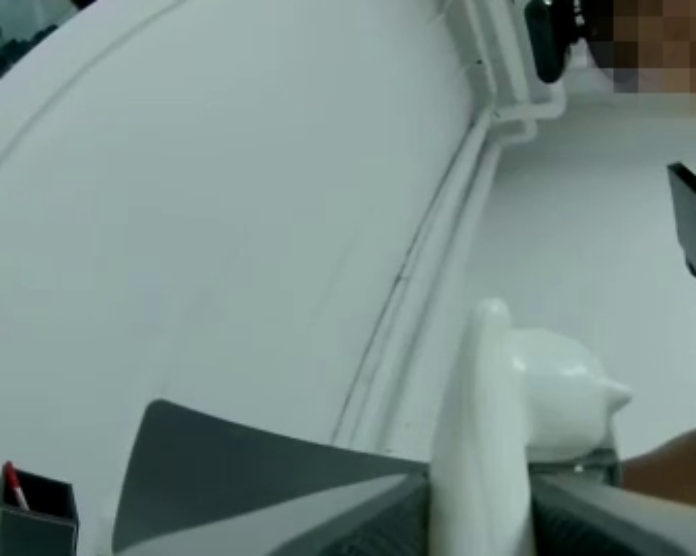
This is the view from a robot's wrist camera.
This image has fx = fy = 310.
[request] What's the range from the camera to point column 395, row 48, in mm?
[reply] 1036 millimetres
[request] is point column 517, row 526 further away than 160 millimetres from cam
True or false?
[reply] false
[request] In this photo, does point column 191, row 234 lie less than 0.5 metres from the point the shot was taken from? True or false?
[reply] false
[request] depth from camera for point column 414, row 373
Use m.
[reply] 1.048 metres
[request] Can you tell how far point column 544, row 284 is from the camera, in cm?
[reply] 108.7 centimetres
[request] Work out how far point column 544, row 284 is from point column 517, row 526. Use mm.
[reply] 1259 millimetres
